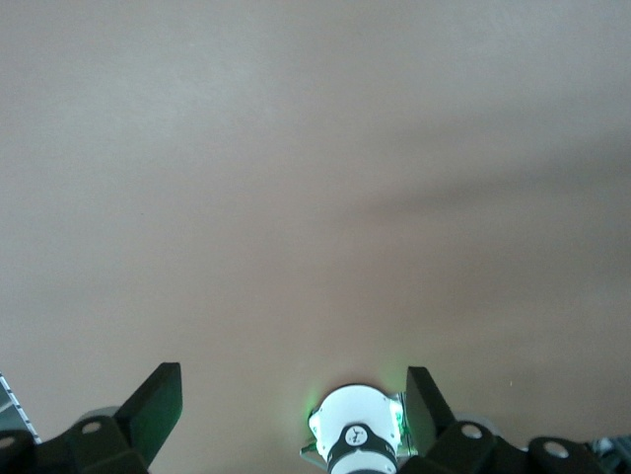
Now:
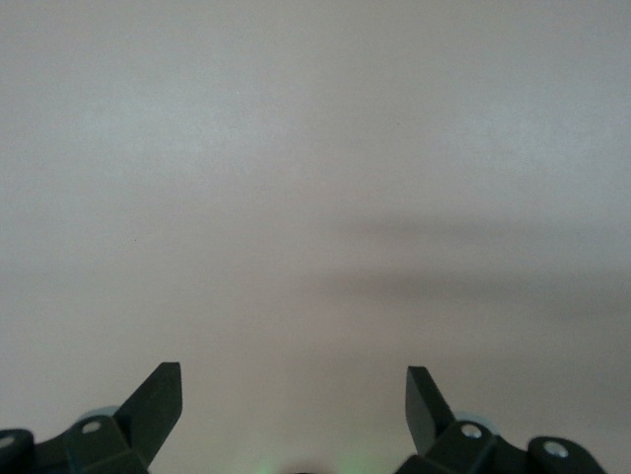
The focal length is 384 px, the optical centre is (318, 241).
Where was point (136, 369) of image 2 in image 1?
[179, 326]
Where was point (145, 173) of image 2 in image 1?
[132, 148]
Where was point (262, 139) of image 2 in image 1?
[230, 86]
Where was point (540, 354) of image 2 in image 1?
[550, 232]
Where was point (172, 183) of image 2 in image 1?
[159, 151]
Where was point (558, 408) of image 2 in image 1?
[576, 279]
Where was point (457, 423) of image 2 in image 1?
on the gripper
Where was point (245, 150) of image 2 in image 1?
[216, 102]
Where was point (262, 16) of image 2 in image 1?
out of view
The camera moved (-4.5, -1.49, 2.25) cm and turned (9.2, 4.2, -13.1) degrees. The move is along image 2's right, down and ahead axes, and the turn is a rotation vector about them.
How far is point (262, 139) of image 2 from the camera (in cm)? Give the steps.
Match in image 1: (230, 86)
Lens distortion: small
Without the rotation = (230, 86) rotated by (-9.2, -4.2, 13.1) degrees = (235, 133)
Shift in x = 235 - 262 = -27 px
Pixels from centre = 235 - 318 = -83 px
Depth = (focal length * move right - pixels from centre * move ahead) / shift = (384 * (-4.5) - (-83) * 2.25) / (-27) = (-1728 - (-186.75)) / (-27) = -1541.25 / (-27) = 57.1 cm
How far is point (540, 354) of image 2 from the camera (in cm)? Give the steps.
Match in image 1: (550, 232)
Lens distortion: small
Without the rotation = (550, 232) rotated by (-9.2, -4.2, 13.1) degrees = (507, 342)
Shift in x = 507 - 540 = -33 px
Pixels from centre = 507 - 318 = 189 px
Depth = (focal length * move right - pixels from centre * move ahead) / shift = (384 * (-4.5) - 189 * 2.25) / (-33) = (-1728 - 425.25) / (-33) = -2153.25 / (-33) = 65.2 cm
